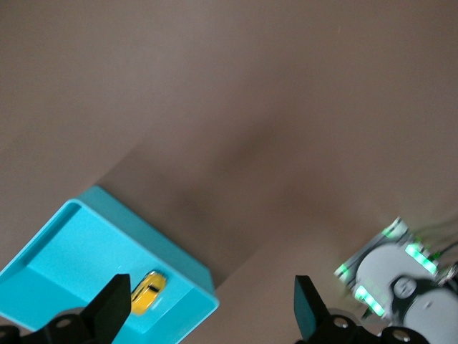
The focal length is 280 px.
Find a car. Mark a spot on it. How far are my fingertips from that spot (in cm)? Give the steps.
Where the fingertips would meet: pixel (213, 280), depth ≈ 16.4 cm
Car: pixel (148, 292), depth ≈ 55.0 cm
Ahead = object depth - fingertip depth = 55.0 - 16.4 = 38.6 cm
Right of the fingertips ≈ -15.5 cm
Down from the fingertips ≈ 17.0 cm
Distance = √(ahead² + right² + down²) = √(38.6² + (-15.5)² + 17.0²) = 44.9 cm
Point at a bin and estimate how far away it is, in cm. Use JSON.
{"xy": [175, 256], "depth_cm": 52.6}
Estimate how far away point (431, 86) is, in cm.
55.2
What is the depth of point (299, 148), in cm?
55.2
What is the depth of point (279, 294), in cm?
65.5
